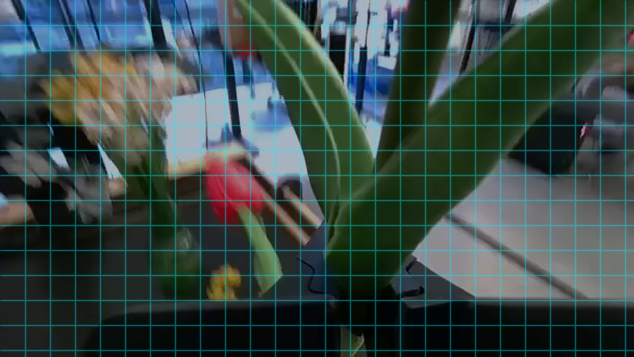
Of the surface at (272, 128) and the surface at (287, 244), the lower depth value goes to the surface at (287, 244).
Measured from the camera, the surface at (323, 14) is 245.8 cm away.
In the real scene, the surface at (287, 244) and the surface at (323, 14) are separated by 232.3 cm, point to point.
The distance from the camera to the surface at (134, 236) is 59.5 cm.
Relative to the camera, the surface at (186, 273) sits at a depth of 47.1 cm.
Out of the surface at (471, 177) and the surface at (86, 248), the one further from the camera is the surface at (86, 248).
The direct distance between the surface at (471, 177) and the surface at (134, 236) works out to 66.4 cm.
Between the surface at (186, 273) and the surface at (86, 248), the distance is 24.0 cm.
